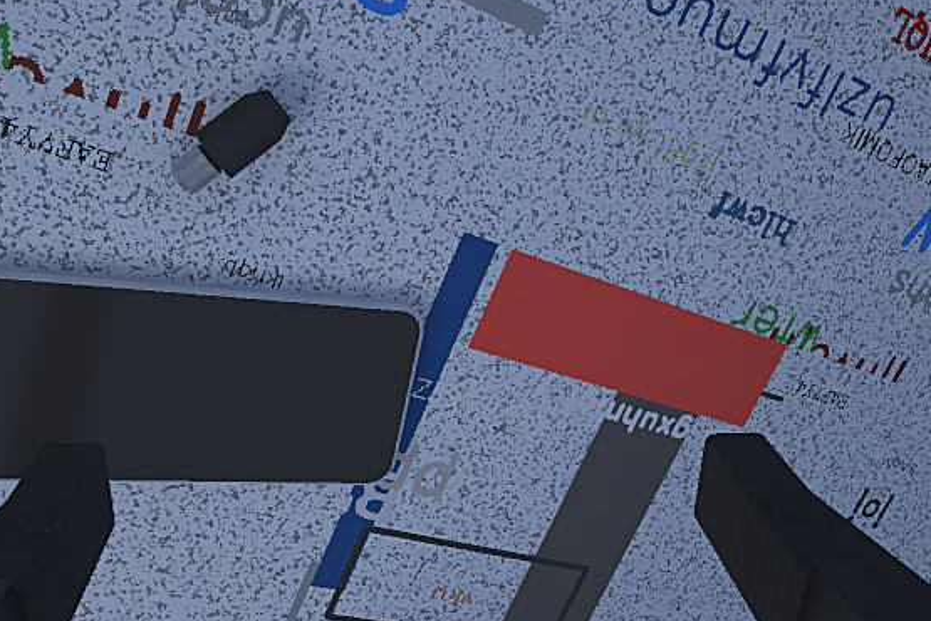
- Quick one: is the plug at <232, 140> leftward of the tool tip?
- yes
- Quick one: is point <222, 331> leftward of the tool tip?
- yes
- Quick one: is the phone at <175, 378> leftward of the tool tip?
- yes
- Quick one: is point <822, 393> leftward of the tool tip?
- no
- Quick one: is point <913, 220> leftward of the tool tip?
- no
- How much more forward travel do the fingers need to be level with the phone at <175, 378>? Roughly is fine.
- The axial distance from the jaws to the phone at <175, 378> is 16 cm.
